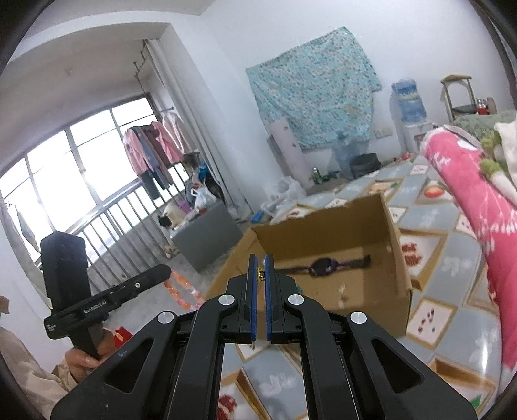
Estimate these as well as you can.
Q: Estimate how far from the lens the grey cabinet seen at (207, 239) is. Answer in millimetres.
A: 1611mm
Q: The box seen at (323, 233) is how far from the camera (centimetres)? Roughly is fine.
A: 39cm
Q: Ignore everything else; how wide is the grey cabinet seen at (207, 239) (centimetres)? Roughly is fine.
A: 52cm
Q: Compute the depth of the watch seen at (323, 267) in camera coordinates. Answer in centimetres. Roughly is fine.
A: 36cm
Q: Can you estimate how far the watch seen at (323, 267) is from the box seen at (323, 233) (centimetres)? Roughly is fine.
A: 7cm
